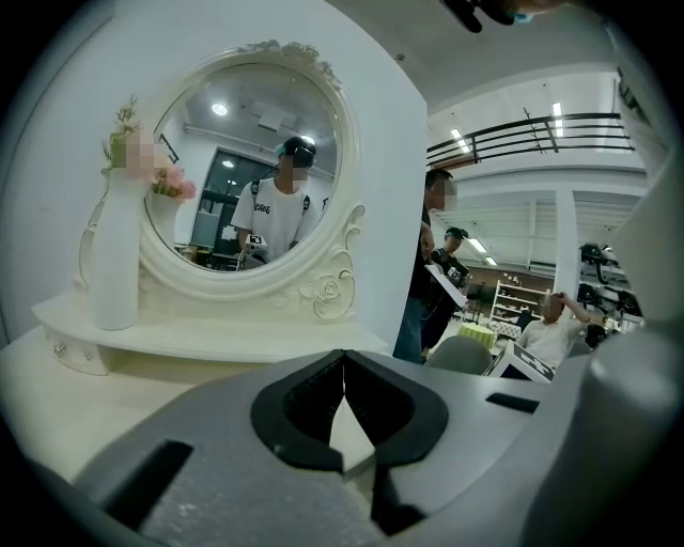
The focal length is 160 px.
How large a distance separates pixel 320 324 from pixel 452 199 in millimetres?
1089

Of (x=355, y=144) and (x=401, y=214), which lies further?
(x=401, y=214)

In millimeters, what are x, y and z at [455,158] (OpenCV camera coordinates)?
(2061, -2049, 2208)

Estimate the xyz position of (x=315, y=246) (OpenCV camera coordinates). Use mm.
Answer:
(-58, -56, 351)

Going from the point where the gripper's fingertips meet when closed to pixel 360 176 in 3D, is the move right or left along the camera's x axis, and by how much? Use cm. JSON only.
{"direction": "right", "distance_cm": 4.3}

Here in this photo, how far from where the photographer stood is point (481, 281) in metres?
5.31

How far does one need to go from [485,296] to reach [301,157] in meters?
7.69

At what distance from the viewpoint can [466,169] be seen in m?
1.85

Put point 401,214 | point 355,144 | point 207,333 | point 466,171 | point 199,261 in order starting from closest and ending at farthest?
point 207,333, point 199,261, point 355,144, point 401,214, point 466,171

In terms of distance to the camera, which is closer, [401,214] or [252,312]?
[252,312]

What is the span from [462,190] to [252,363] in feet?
9.94

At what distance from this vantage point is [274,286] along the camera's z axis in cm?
31.8

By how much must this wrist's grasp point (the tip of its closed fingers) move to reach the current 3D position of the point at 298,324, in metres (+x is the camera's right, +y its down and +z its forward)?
(-0.110, 0.071, 0.252)

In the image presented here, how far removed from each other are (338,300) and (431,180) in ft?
3.28

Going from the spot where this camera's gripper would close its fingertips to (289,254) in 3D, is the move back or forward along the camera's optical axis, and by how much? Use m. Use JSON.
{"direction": "forward", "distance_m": 0.221}

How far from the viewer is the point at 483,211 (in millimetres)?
2253

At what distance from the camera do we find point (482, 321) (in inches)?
199.32

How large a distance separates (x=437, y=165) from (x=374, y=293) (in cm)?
345.3

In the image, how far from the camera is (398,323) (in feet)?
2.06

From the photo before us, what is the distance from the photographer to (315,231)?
0.35 meters

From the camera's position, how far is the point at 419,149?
57.6cm

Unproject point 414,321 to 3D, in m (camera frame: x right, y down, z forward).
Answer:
(0.426, 0.294, 0.885)

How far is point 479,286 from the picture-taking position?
212.47 inches

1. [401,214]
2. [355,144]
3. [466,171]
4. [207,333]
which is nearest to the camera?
[207,333]

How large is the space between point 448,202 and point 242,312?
3.919 ft

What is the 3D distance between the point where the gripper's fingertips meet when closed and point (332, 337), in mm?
262

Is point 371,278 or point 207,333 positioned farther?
point 371,278
